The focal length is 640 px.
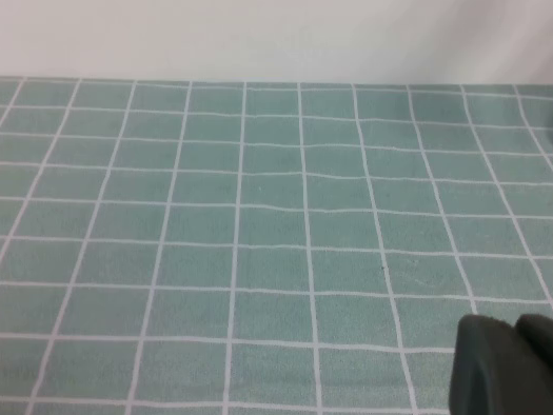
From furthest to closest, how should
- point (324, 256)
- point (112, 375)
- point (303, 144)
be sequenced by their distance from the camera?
1. point (303, 144)
2. point (324, 256)
3. point (112, 375)

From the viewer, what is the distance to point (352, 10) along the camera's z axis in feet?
1.825

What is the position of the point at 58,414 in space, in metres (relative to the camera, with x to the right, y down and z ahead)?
(-0.111, 0.105, 0.320)

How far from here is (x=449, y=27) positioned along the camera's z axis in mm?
568

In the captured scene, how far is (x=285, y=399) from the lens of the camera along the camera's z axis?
0.333 m

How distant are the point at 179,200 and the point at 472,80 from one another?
30.8 centimetres

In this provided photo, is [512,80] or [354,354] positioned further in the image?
[512,80]

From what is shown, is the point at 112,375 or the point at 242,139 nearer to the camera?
the point at 112,375

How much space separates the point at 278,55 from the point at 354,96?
7.9 cm

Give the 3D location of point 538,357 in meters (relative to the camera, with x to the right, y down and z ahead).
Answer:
(0.039, 0.022, 0.096)

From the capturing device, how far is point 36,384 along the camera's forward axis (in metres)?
0.334

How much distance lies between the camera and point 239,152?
1.695ft

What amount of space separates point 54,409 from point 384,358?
0.178 meters

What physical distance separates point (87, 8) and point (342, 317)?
0.356 meters

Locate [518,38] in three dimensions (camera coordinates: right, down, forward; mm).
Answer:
(212, -148, 576)

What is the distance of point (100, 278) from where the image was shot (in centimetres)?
39.8

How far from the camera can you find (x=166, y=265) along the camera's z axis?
0.409 meters

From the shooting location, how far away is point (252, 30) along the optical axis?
0.566 meters

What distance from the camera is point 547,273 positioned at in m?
0.417

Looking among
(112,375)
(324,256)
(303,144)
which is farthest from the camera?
(303,144)

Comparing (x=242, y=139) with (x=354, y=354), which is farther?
(x=242, y=139)

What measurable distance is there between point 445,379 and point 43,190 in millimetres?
308

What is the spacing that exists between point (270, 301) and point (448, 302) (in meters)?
0.109
